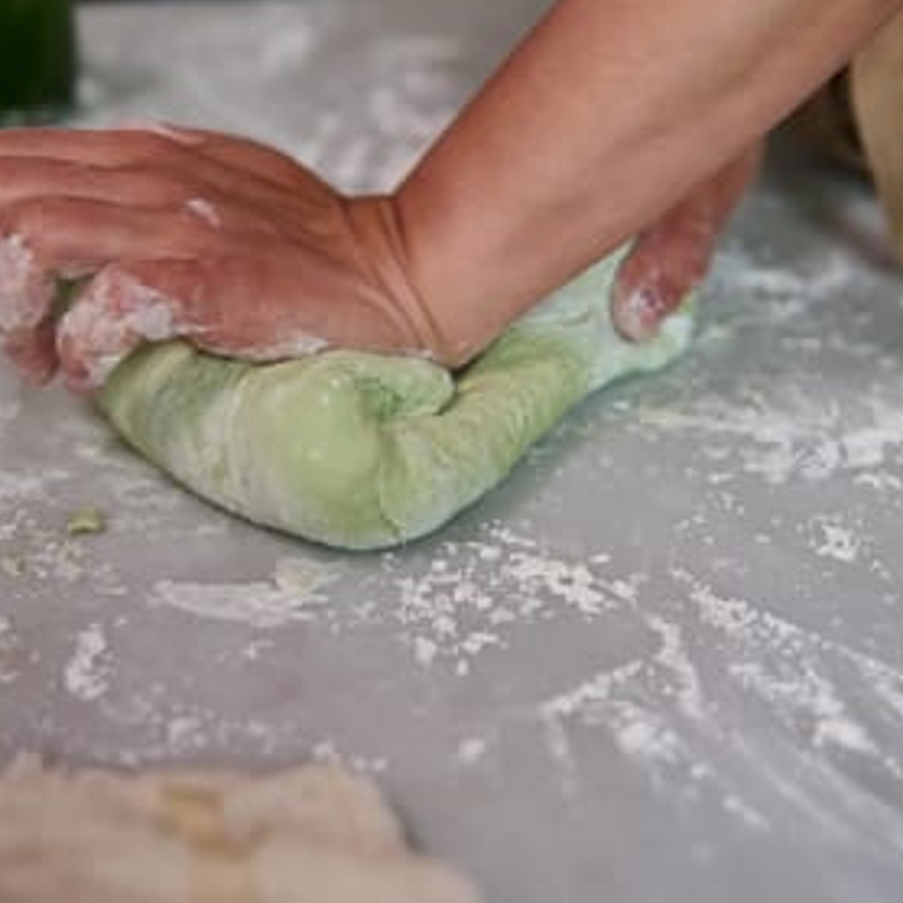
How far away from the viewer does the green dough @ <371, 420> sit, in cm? Estimated at 87.7 cm.
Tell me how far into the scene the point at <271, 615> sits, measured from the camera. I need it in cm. 85.4 cm or so.
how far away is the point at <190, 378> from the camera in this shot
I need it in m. Approximately 0.902 m.
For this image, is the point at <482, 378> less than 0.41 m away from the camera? No.
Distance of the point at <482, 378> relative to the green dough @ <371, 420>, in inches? 2.7 in or so.
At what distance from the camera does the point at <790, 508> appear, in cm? 91.7 cm or so.
